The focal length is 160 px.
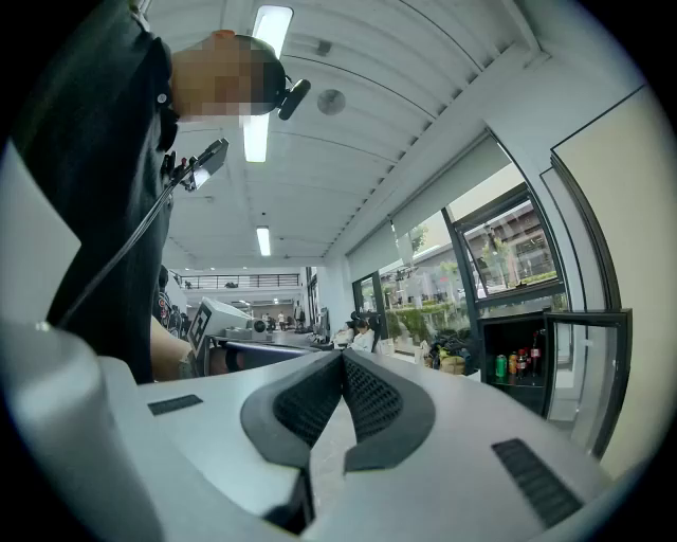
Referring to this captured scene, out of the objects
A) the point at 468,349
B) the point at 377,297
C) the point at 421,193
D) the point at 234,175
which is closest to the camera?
the point at 468,349

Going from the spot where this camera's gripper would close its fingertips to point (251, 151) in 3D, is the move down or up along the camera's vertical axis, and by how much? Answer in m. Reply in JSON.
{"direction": "up", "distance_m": 1.033}

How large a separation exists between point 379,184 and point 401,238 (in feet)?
2.853

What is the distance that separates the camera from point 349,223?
310.0cm

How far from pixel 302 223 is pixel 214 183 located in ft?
5.338

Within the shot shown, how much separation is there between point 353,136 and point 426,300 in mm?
2168

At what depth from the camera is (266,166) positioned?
158.8cm

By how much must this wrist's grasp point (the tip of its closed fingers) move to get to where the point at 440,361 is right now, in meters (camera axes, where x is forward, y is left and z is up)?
(1.293, -1.046, -0.895)

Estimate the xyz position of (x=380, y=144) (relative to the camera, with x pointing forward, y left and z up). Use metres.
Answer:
(1.508, -0.434, 1.440)

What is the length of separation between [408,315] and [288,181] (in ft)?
8.445

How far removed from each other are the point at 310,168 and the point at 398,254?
1.695 m

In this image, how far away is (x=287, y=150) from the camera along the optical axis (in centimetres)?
144.9

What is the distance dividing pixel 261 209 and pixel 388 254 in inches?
85.66

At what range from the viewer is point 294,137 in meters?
1.311

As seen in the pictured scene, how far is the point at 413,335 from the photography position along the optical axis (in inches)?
86.19

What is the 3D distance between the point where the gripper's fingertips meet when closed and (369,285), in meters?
3.205

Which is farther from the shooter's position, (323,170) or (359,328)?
(359,328)

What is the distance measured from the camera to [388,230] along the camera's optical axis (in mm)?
2508

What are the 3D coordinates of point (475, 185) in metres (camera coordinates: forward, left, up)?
(1.188, -1.312, 0.844)

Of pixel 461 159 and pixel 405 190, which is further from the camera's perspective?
pixel 405 190

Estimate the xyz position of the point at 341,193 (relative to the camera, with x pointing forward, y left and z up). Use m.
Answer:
(2.265, 0.012, 1.180)

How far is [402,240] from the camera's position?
2293mm

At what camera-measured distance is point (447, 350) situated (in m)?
1.345

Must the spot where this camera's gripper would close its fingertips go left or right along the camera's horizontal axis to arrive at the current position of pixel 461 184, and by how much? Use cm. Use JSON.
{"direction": "right", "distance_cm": 126.0}

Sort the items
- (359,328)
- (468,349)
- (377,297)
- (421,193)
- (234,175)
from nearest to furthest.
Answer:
(468,349) < (234,175) < (421,193) < (359,328) < (377,297)

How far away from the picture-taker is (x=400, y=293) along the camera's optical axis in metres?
2.458
